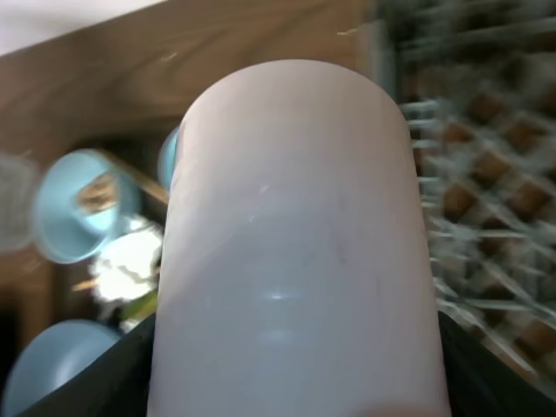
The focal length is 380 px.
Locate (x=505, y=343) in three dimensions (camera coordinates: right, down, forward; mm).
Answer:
(178, 105, 279)

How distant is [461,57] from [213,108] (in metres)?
0.30

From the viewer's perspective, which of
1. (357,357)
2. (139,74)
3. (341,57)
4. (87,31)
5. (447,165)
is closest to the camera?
(357,357)

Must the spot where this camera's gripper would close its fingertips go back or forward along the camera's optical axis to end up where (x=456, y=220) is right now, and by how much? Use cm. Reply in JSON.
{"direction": "forward", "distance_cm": 20.8}

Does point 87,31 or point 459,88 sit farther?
point 87,31

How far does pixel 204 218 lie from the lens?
0.08m

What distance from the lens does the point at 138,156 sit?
1.500ft

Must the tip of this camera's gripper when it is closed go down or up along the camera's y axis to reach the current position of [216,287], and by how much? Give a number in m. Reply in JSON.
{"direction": "up", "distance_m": 0.020}

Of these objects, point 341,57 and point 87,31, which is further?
point 87,31

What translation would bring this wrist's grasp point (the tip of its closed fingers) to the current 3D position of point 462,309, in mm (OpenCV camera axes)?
(141, 47, 195)

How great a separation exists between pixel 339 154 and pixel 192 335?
46mm

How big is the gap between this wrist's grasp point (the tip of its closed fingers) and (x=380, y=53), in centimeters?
23.7

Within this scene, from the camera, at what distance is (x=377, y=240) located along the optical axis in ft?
0.24

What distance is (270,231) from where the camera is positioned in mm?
71

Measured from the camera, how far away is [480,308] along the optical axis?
0.29 m

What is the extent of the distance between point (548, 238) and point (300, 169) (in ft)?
0.92

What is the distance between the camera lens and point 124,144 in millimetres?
469

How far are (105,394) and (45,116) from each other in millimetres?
563

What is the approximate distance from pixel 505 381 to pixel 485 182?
27.0 cm

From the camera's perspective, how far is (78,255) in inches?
17.08

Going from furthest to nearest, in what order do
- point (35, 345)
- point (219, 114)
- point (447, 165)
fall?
point (35, 345), point (447, 165), point (219, 114)

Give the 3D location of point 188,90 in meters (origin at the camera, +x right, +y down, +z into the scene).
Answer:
(-0.102, -0.136, 0.441)

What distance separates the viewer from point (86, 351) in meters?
0.44

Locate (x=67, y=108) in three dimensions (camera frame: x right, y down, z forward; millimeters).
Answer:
(-277, -133, 517)

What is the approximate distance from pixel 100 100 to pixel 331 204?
1.645 ft

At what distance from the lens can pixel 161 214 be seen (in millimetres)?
434

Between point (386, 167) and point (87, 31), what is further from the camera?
point (87, 31)
